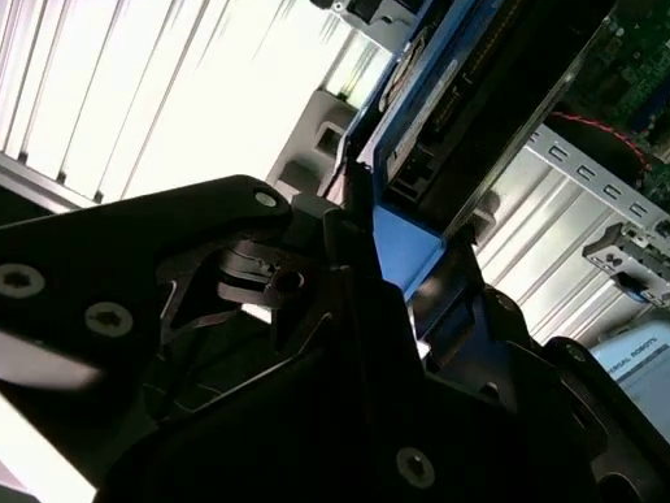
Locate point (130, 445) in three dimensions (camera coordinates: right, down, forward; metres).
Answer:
(-0.026, 0.025, 0.067)

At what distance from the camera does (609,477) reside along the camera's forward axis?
0.098 meters

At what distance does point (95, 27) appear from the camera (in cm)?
45.3

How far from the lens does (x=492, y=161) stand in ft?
0.436

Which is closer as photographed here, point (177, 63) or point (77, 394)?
point (77, 394)

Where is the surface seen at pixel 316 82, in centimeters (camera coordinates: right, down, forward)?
(-1.6, -15.1, 46.0)

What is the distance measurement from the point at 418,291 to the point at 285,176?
34.2 centimetres

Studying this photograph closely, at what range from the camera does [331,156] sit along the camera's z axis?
1.459 ft

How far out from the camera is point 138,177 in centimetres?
52.1

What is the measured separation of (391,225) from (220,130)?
0.397 m

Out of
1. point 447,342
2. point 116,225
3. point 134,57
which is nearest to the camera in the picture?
point 116,225

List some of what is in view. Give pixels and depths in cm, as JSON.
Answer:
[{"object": "disk", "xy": [464, 89], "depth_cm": 12.8}]

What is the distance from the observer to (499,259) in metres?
0.530

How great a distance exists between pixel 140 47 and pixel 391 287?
0.445 metres

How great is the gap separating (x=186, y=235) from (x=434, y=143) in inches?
2.82

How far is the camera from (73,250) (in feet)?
0.255

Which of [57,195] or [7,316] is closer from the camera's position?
[7,316]

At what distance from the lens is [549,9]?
11.8cm
